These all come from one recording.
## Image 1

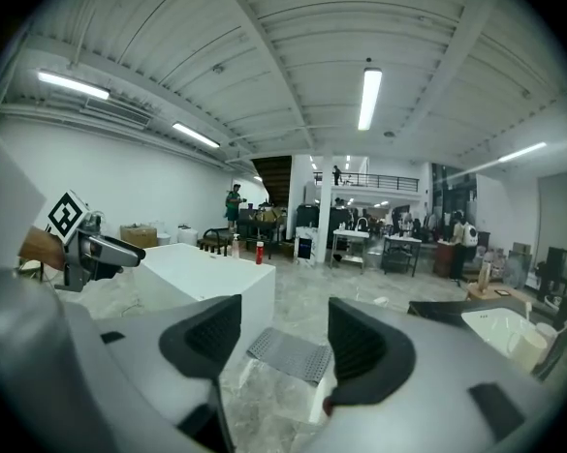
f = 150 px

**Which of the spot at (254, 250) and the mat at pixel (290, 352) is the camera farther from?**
the spot at (254, 250)

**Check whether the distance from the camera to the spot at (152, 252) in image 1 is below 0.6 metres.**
no

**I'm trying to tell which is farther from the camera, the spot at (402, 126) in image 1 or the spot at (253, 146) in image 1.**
the spot at (253, 146) in image 1

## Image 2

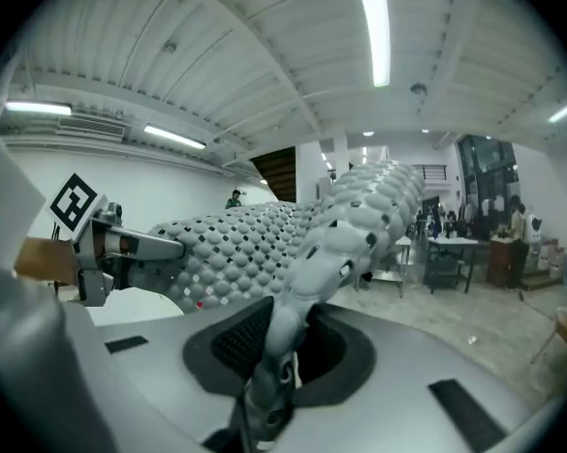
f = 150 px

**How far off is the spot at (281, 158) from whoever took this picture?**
about 3.44 metres

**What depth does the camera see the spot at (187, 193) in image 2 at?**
about 3.45 metres

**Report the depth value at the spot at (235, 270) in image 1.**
about 1.15 metres

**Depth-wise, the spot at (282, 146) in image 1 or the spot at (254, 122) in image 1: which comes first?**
the spot at (254, 122) in image 1

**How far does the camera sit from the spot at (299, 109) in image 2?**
about 2.04 metres

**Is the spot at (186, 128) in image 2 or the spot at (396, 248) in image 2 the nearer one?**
the spot at (396, 248) in image 2

